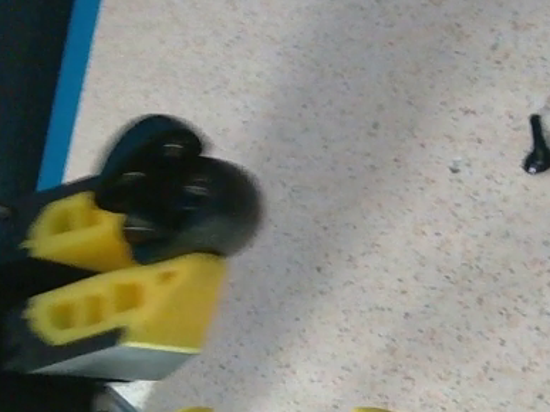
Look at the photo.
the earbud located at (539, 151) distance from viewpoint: 29.1 centimeters
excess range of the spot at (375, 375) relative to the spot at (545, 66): 4.7 centimeters
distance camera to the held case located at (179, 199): 16.8 centimeters
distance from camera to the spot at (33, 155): 69.9 centimeters
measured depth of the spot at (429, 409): 32.3 centimeters
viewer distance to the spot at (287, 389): 39.5 centimeters
